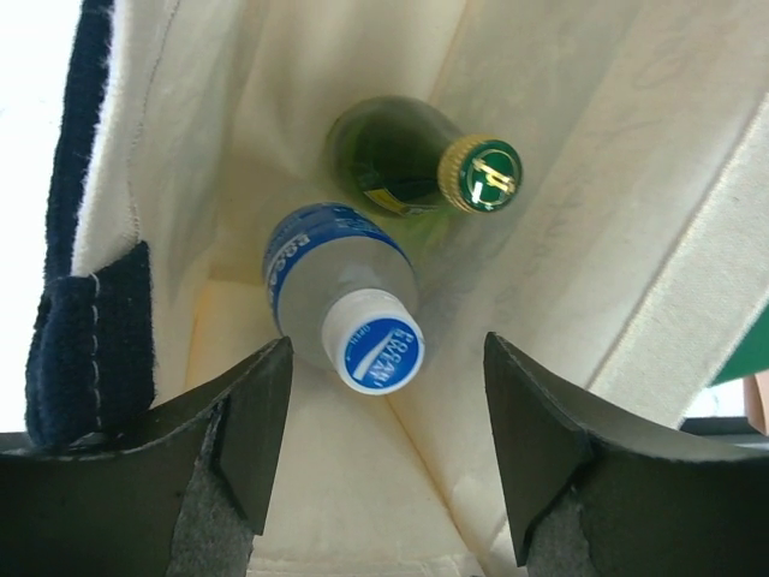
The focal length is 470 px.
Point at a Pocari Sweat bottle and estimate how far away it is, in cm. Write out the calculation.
Position in the image: (340, 281)
Edges: (269, 300), (415, 281)
Size in the image = √((415 - 269)² + (300 - 281)²) = 147 px
Physical size ≈ 5.8 cm
Distance = focal length · physical size / size in the image = 470 · 5.8 / 147 = 18.5 cm
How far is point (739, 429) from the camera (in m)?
0.549
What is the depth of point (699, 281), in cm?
13.3
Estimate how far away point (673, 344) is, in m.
0.137
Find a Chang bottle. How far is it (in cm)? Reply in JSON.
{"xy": [397, 153], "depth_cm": 21.8}
